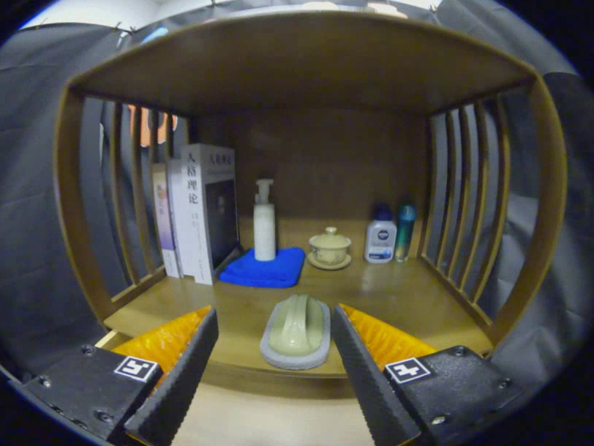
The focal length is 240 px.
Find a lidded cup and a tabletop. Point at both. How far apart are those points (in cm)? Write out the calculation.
Lidded cup: pixel (329, 247), depth ≈ 42.6 cm
Tabletop: pixel (406, 295), depth ≈ 33.1 cm
Offset in the image plane ≈ 14.5 cm
Depth offset = 42.6 - 33.1 = 9.5 cm
Total distance = √(offset in the image plane² + depth offset²) = √(14.5² + 9.5²) = 17.3 cm
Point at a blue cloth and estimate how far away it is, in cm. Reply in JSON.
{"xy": [263, 269], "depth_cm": 41.0}
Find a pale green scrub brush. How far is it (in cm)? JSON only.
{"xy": [295, 332], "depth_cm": 21.0}
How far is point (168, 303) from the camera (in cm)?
31.8
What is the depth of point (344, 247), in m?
0.429
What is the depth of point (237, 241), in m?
0.518
